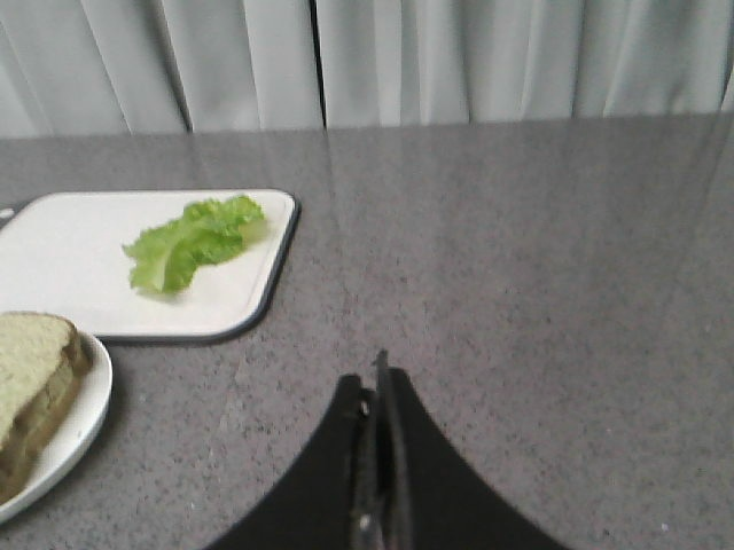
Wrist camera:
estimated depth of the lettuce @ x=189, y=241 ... 52.6 cm.
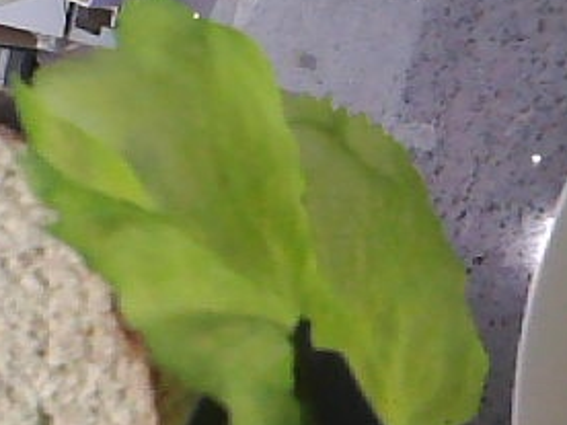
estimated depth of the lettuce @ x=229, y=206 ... 11.7 cm.
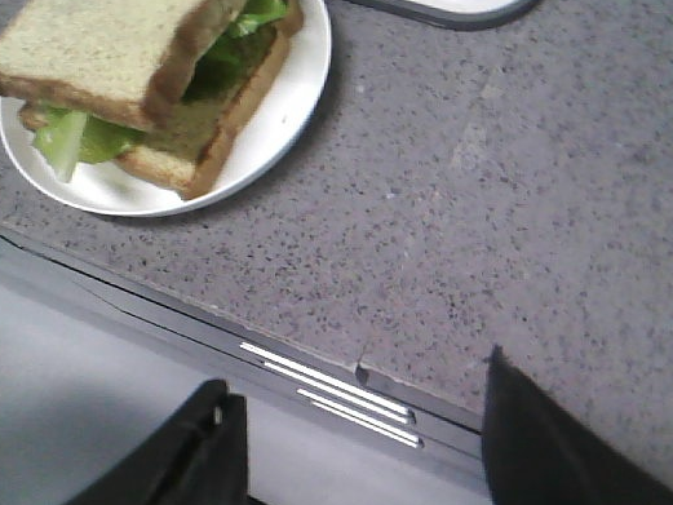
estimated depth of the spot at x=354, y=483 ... 107.5 cm.
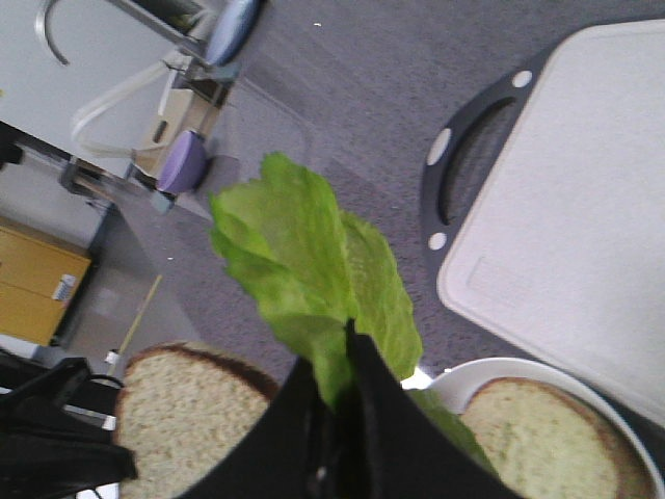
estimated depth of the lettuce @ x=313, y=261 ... 11.8 cm.
